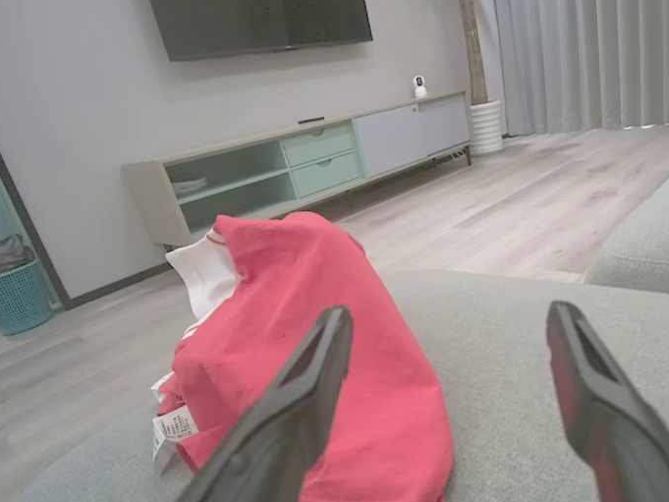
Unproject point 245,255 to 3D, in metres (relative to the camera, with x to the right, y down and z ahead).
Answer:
(-0.070, 0.005, 0.418)

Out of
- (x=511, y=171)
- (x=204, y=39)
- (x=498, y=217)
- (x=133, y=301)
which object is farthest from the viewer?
(x=511, y=171)

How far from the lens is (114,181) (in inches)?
90.45

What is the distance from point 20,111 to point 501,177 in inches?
85.51

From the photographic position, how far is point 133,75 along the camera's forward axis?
90.92 inches

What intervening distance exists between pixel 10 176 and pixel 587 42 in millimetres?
3529

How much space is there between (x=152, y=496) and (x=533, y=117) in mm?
4147

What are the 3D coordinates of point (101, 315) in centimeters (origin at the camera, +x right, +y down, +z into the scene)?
(-87.5, 25.5, 207.1)

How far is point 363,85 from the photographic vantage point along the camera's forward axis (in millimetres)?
3069

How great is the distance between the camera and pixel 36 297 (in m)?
2.16

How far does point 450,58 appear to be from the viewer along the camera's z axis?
3546 millimetres

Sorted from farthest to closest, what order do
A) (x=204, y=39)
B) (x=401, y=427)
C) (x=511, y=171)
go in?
1. (x=511, y=171)
2. (x=204, y=39)
3. (x=401, y=427)

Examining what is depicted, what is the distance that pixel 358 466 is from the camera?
0.26 metres

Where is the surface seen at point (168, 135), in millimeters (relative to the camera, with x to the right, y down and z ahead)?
(-722, -514, 2409)

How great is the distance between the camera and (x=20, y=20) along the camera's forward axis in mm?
2073

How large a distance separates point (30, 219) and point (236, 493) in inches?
93.02

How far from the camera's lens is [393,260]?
1780 millimetres

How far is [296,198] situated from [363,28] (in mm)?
1206

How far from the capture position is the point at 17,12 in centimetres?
206.5

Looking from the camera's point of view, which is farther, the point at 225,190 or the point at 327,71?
the point at 327,71

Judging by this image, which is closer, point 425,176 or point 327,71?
point 327,71

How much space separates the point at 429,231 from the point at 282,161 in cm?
80.7

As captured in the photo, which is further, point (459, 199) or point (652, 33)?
point (652, 33)
